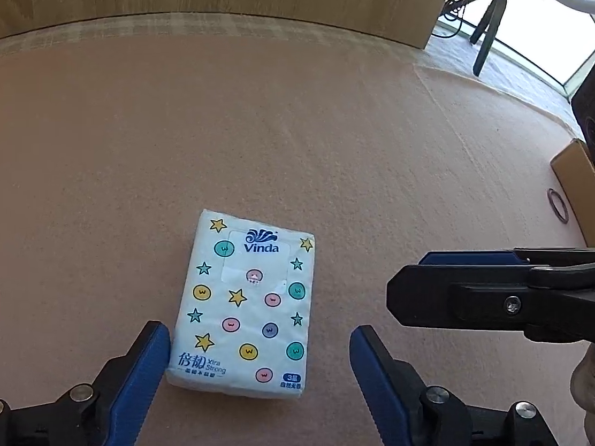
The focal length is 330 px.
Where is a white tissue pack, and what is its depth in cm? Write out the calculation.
Pixel: (248, 309)
Edge pixels: (182, 296), (310, 323)
Apparent span = sqrt((310 - 182)^2 + (323 - 296)^2) = 131 px
Real span ≈ 5.2 cm
Depth = focal length * real span / apparent span = 330 * 5.2 / 131 = 13.1 cm
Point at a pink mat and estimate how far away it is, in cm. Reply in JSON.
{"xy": [162, 153], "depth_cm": 18.1}
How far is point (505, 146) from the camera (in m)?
0.301
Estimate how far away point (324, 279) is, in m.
0.170
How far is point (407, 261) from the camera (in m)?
0.189
